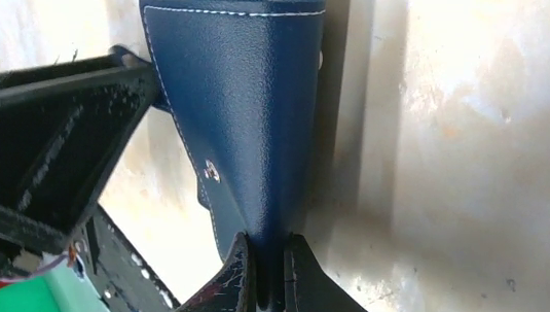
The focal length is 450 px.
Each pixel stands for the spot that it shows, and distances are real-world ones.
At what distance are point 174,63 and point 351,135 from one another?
5.7 cm

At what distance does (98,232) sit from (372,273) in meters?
0.318

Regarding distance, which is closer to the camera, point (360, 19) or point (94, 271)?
point (360, 19)

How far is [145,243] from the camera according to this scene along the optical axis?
0.308 meters

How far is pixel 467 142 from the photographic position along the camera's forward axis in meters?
0.103

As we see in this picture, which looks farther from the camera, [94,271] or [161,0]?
[94,271]

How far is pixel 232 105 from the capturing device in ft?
0.391

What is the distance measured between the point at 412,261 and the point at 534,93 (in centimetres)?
5.8

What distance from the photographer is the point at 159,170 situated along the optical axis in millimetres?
251

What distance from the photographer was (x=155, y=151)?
0.249 m

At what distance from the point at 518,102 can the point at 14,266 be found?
17.8cm

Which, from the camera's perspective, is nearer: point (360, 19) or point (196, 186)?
point (360, 19)

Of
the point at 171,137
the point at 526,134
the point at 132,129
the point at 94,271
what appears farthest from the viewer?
the point at 94,271

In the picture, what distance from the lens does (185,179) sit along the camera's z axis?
0.229 m

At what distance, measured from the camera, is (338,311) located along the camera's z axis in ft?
0.269

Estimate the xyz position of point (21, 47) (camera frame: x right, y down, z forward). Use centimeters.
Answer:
(-24.1, -10.2, 43.4)

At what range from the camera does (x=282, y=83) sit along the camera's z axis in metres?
0.110

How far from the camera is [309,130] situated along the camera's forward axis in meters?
0.121

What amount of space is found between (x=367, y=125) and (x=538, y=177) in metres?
0.047

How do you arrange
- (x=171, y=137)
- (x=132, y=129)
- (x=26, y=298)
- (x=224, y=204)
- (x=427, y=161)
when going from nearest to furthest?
(x=427, y=161), (x=224, y=204), (x=132, y=129), (x=171, y=137), (x=26, y=298)

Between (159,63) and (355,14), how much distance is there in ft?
0.212

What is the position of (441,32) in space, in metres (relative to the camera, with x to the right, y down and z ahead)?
(0.038, -0.028, 0.101)

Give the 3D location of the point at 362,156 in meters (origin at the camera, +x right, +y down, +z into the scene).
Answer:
(0.026, 0.000, 0.130)
